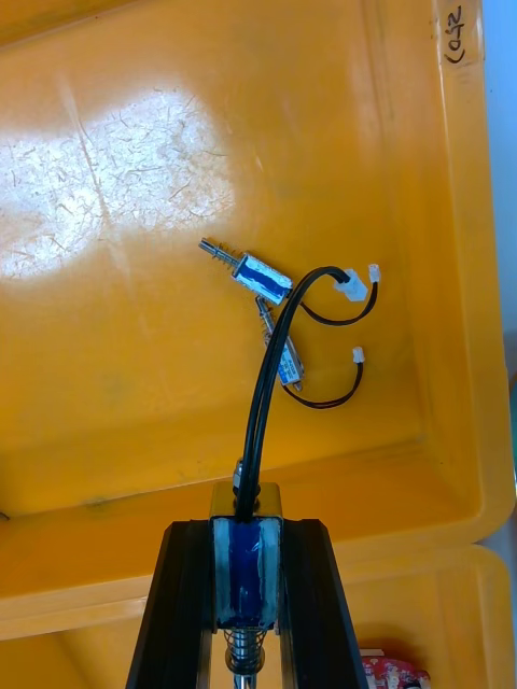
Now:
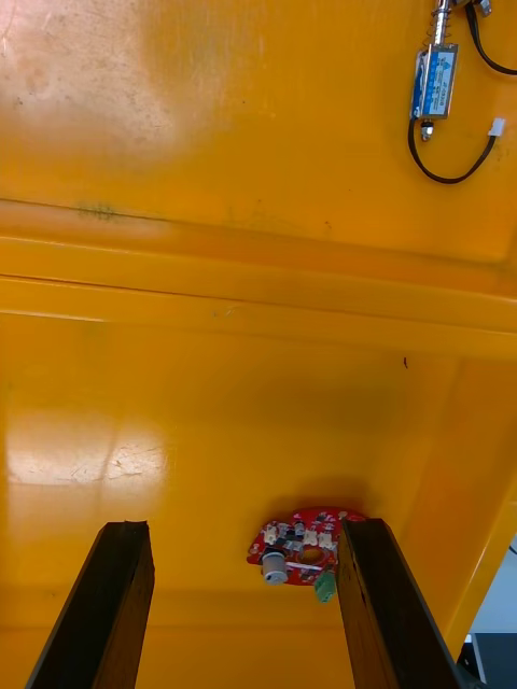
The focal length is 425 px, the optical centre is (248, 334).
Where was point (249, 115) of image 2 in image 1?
[166, 414]
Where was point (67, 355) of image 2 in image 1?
hidden
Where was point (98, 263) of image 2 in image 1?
[85, 592]
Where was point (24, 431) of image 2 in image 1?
[108, 642]
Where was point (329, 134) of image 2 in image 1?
[227, 404]
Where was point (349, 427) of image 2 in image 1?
[351, 587]
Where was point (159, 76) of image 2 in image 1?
[98, 414]
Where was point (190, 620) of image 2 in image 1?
out of view
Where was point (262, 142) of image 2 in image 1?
[183, 426]
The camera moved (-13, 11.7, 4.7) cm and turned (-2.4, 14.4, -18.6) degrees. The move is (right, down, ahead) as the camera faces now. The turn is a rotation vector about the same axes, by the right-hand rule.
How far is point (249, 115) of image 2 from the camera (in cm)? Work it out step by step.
In image 1: (166, 414)
Lens distortion: small
Without the rotation = (166, 414) rotated by (2.4, -14.4, 18.6) degrees = (29, 351)
Shift in y = 351 − 115 = 236 px
Pixels from centre = 351 − 334 = 17 px
Depth = (focal length × move down − pixels from centre × move ahead) ÷ shift = (425 × 11.7 − 17 × 4.7) ÷ 236 = (4972.5 − 79.9) ÷ 236 = 4892.6 ÷ 236 = 20.7 cm
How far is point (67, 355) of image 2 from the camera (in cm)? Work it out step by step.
In image 1: hidden, so can't triangulate
Estimated depth ≈ 24.0 cm
